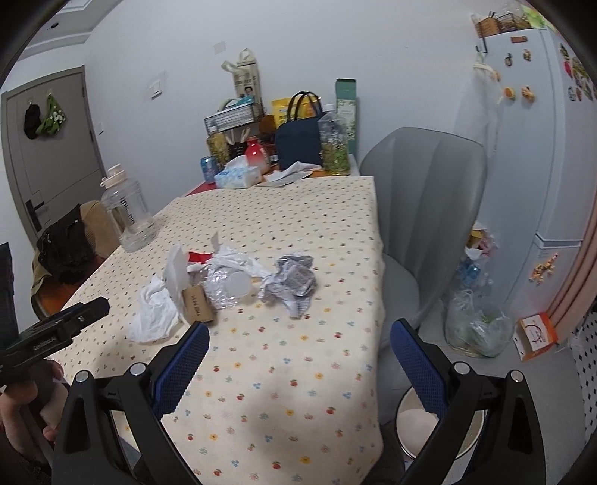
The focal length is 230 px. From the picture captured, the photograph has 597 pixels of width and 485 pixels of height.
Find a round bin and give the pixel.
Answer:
[466, 444]

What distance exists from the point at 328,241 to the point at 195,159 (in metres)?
1.14

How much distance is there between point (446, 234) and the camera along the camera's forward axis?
50.4cm

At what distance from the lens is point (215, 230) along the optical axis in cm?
49.7

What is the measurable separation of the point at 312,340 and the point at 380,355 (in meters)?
0.86

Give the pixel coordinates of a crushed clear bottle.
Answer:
[227, 285]

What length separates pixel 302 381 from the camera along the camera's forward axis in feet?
0.67

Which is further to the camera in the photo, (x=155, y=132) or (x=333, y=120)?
(x=155, y=132)

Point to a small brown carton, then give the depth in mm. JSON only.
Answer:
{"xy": [197, 304], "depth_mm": 261}

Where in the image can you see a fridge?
[533,156]

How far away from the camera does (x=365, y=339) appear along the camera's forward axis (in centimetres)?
23.5

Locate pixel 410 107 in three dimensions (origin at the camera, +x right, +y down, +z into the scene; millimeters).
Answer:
(523, -695, 811)

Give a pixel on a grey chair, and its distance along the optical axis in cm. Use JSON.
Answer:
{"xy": [421, 231], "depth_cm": 64.3}

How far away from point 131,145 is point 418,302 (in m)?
1.86

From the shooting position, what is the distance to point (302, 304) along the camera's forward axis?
0.931ft

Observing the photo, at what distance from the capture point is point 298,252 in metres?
0.39

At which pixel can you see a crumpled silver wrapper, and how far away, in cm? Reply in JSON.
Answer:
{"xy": [293, 281], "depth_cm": 26.6}

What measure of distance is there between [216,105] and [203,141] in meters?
0.23

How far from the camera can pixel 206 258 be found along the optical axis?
0.41m

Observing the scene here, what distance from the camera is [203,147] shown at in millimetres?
1112

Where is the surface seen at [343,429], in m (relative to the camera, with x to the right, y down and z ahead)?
(0.039, 0.153, 0.158)

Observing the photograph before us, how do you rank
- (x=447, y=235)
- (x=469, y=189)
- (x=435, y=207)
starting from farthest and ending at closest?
(x=435, y=207) > (x=447, y=235) > (x=469, y=189)

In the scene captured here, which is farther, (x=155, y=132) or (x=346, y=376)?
(x=155, y=132)
